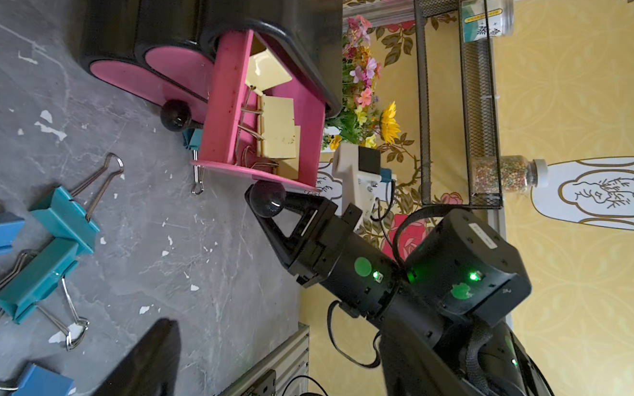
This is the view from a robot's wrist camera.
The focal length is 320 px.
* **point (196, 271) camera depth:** 39.4cm
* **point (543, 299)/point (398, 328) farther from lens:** point (543, 299)
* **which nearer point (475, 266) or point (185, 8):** point (185, 8)
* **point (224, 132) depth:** 18.3cm
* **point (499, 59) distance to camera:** 75.1cm
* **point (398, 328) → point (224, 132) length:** 13.6cm
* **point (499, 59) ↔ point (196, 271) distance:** 76.0cm
